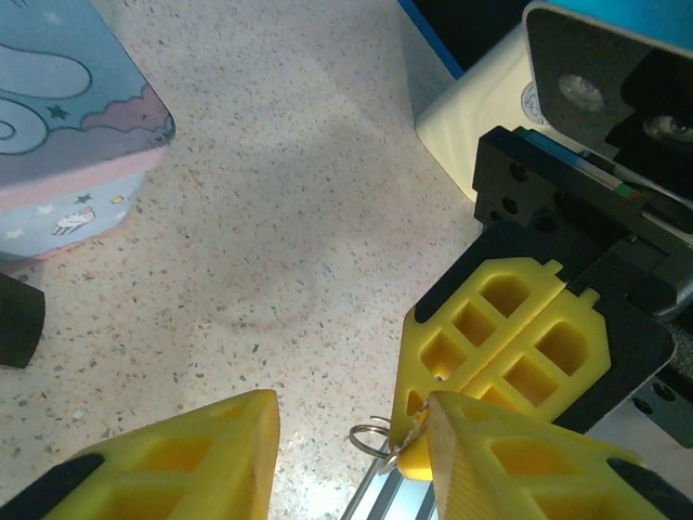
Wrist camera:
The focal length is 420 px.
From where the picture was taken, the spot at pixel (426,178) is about 16.2 inches away.
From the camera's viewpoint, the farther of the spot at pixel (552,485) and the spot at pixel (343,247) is the spot at pixel (343,247).
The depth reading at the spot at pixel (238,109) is 11.6 inches.
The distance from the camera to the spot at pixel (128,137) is 5.9 inches.
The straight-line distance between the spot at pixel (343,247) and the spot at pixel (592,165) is 7.8 inches.
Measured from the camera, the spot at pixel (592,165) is 4.8 inches away.
